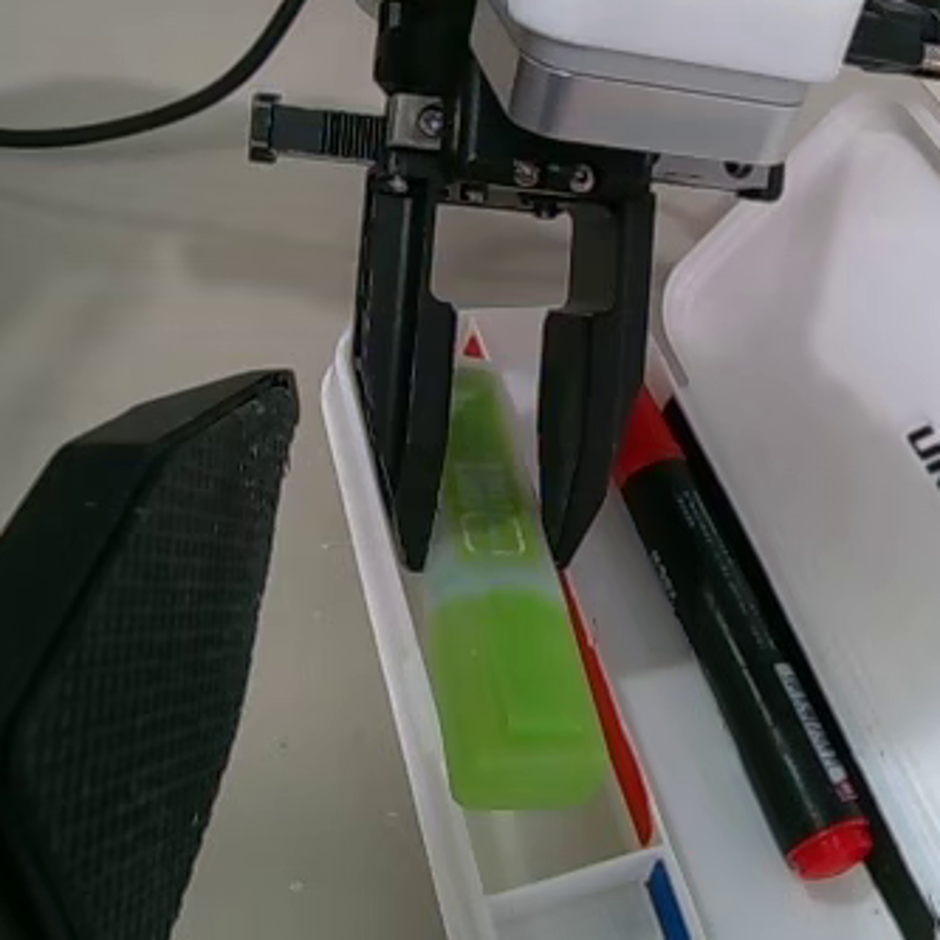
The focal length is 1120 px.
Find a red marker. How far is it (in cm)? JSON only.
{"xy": [803, 780], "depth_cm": 21.0}
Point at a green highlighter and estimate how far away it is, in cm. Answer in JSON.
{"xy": [506, 673], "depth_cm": 18.1}
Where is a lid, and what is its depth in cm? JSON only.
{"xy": [870, 323], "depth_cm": 25.3}
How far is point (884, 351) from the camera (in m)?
0.249
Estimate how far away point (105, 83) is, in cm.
33.0
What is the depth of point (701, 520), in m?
0.248
